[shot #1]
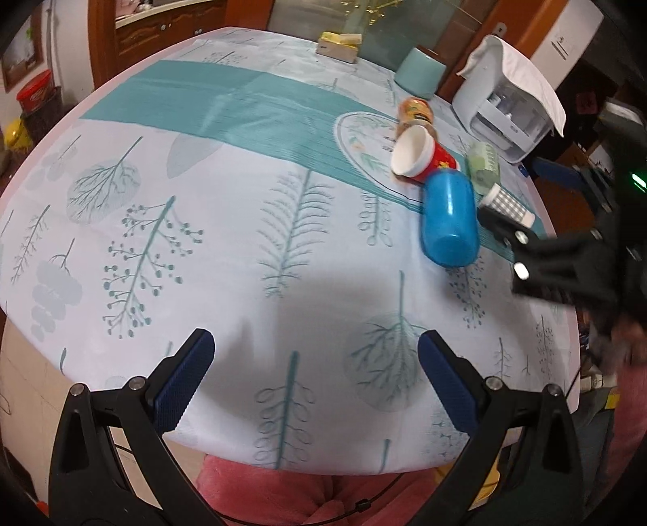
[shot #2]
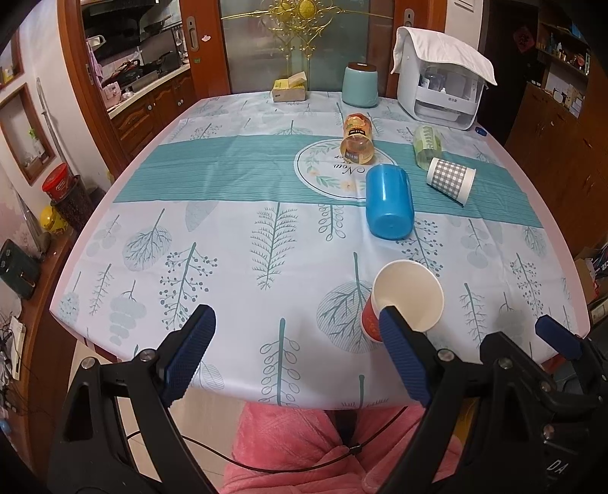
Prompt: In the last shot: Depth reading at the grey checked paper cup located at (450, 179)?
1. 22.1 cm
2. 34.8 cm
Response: 2.

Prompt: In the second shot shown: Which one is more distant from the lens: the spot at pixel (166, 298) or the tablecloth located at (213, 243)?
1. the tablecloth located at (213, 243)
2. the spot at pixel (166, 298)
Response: 1.

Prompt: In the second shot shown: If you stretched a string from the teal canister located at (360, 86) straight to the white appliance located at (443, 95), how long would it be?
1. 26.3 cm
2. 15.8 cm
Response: 1.

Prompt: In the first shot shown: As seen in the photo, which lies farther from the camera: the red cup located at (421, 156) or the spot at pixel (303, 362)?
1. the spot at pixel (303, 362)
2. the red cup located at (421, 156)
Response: 2.

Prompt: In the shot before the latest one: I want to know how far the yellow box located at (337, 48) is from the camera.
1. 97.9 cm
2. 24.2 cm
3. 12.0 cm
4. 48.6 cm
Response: 4.

